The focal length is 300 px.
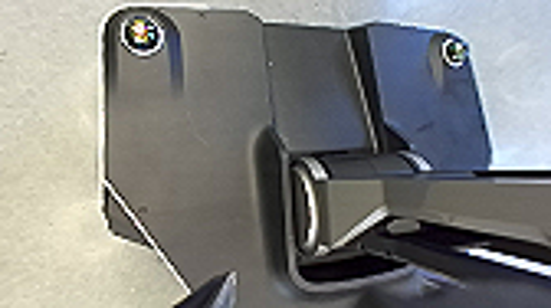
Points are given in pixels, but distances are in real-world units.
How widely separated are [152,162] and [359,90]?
0.366 meters

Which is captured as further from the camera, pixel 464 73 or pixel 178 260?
pixel 464 73

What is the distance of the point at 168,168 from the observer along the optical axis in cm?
38.5

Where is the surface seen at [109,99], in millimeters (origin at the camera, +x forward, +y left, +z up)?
(379, 211, 69)

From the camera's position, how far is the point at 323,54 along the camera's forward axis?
53.6 cm

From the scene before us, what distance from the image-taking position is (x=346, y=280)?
0.392 metres

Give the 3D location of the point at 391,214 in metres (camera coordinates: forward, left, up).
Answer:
(0.277, -0.108, -0.056)

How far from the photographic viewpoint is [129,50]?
1.280ft

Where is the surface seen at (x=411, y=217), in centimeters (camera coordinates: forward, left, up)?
(25.6, -11.7, -5.5)

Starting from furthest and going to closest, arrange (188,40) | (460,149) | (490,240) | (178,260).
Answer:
(460,149), (188,40), (178,260), (490,240)

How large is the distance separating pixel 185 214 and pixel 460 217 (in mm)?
299

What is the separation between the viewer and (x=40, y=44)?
628 millimetres

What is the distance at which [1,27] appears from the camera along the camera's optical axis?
60.9cm

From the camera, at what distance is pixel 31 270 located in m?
0.610

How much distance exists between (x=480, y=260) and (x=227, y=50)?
15.18 inches

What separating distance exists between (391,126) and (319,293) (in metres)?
0.289

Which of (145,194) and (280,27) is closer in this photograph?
(145,194)

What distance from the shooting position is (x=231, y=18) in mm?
446

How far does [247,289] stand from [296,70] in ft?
1.143

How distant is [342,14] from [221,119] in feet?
2.029

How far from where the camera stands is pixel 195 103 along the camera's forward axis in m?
0.408

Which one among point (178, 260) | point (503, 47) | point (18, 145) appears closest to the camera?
point (178, 260)

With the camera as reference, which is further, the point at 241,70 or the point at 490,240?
the point at 241,70
